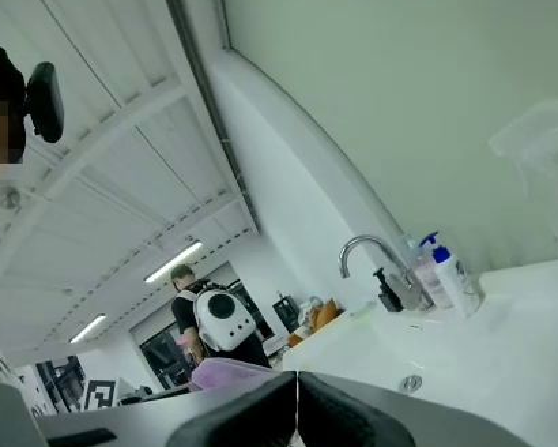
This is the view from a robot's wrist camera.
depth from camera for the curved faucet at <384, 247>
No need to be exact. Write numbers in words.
forty-eight centimetres
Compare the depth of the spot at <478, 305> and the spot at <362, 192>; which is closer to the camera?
the spot at <478, 305>
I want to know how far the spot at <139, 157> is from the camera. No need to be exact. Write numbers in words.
one hundred ninety-seven centimetres
